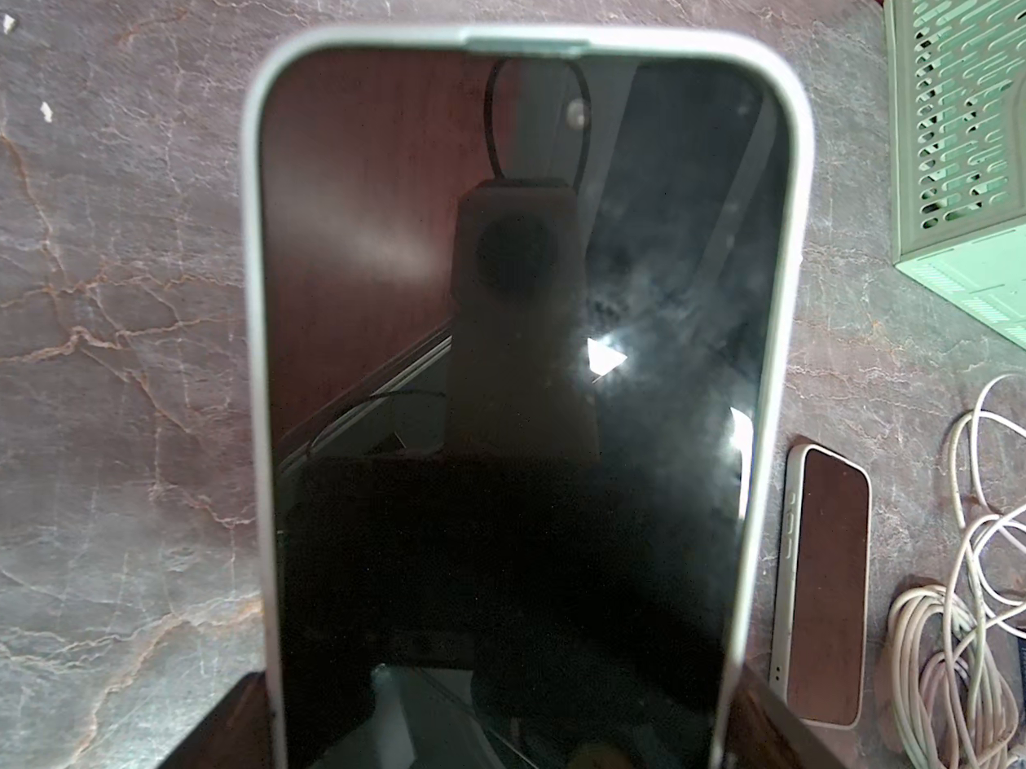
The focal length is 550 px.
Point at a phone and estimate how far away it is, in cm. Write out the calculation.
Position in the image: (594, 427)
Edges: (255, 449), (770, 449)
Apparent span = 770 − 255 = 515 px
Actual span ≈ 7.5 cm
Distance = focal length × actual span ÷ apparent span = 550 × 7.5 ÷ 515 = 8.0 cm
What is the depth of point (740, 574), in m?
0.08
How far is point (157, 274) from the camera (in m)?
0.20
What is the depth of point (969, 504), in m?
0.45
